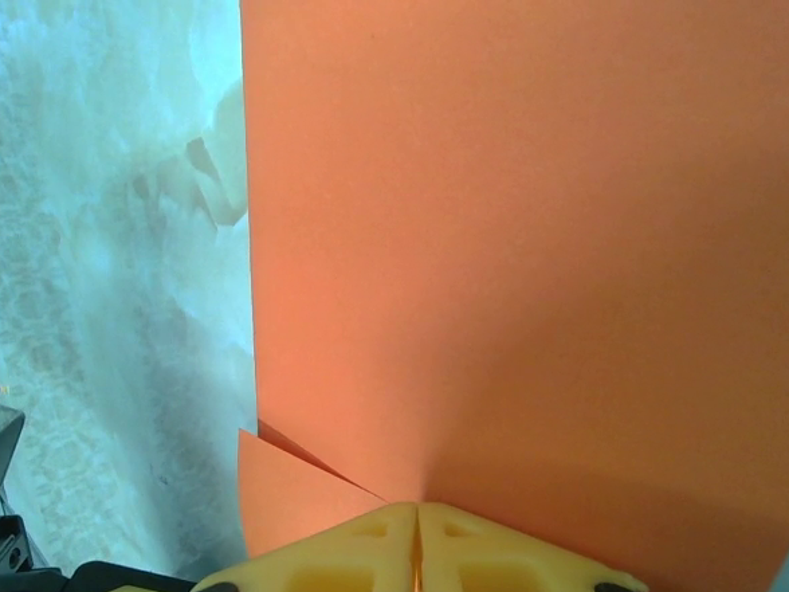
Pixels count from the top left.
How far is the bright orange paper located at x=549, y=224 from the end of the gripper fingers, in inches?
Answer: 2.3 inches.
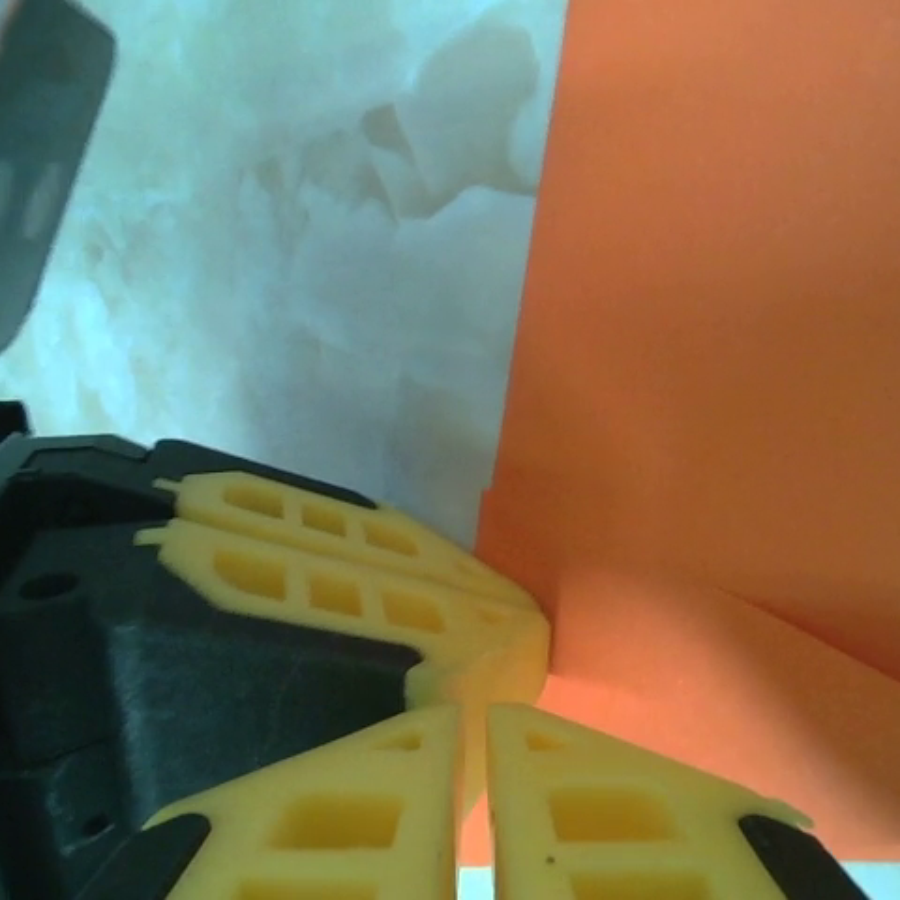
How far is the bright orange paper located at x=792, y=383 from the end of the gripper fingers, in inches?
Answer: 2.3 inches.
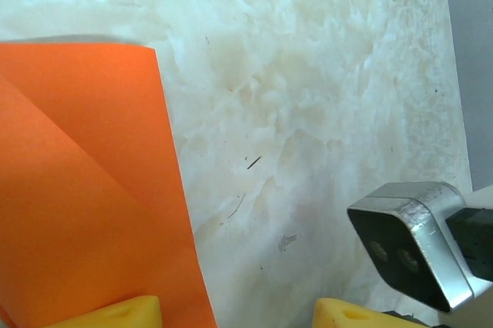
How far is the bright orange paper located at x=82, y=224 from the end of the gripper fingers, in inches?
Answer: 1.9 inches.
